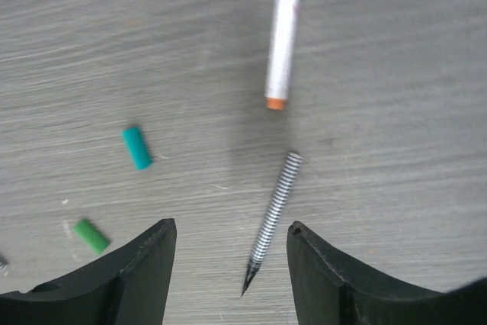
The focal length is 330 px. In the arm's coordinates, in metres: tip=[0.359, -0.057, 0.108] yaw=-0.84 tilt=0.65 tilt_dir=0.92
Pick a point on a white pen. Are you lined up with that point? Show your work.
White pen: pixel (273, 91)
Spot straight below the gripper: (248, 182)
Error right in the image ≈ 0.016 m
Error up in the image ≈ 0.062 m
Image right, in the arm's axes = (cos(yaw), sin(yaw)) = (cos(-0.84), sin(-0.84)) = (0.667, -0.745)
Image up, in the arm's axes = (-sin(yaw), cos(yaw)) = (0.745, 0.667)
Move = error right × image right + error up × image up = 0.016 × (0.667, -0.745) + 0.062 × (0.745, 0.667) = (0.057, 0.029) m
Target = tip + move = (0.359, -0.057) + (0.057, 0.029) = (0.416, -0.028) m
Distance to move = √(0.057² + 0.029²) = 0.064 m
Lined up (within 0.02 m)? 0.064 ≥ 0.02, so no
